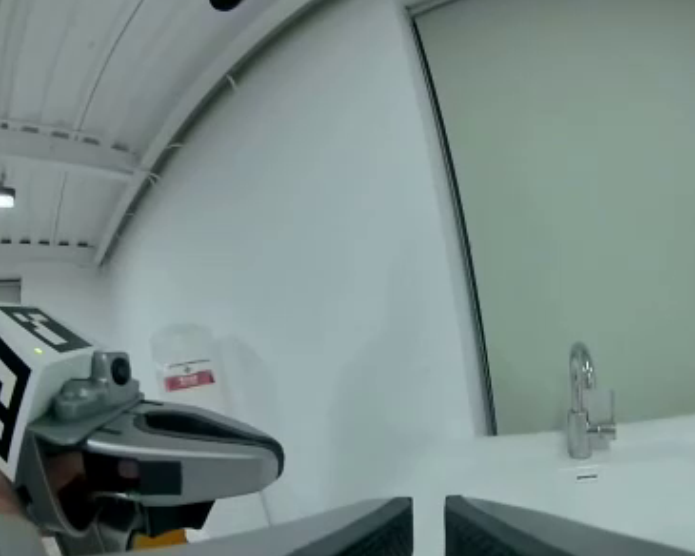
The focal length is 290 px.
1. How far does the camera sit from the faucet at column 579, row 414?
398 mm
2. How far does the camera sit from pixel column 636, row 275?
516 mm
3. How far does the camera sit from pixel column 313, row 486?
900 mm
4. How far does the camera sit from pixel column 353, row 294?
875 mm
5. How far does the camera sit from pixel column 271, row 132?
1246 mm
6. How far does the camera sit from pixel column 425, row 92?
920 mm
